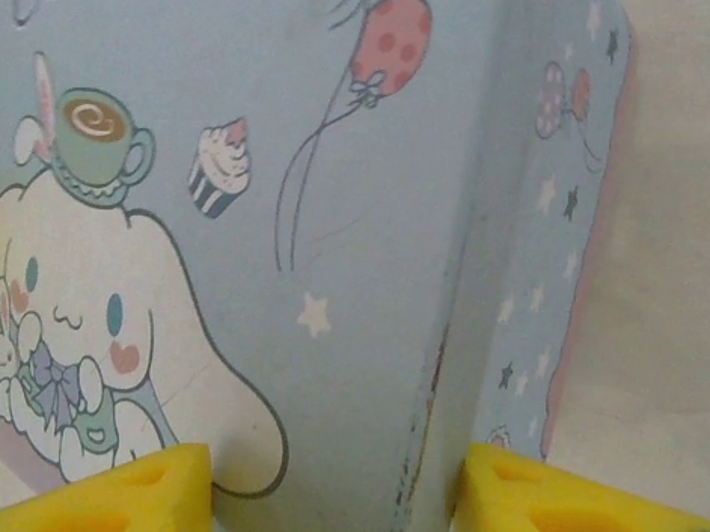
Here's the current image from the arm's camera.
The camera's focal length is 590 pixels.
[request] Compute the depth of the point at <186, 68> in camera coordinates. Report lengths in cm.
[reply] 10.2 centimeters
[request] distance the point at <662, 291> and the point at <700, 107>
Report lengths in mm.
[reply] 47 millimeters
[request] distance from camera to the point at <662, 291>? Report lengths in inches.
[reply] 6.2 inches
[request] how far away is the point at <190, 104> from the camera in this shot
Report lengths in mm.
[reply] 101 millimeters
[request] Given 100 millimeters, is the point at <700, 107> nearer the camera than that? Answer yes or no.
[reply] no
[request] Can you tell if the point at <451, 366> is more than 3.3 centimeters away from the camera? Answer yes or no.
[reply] yes
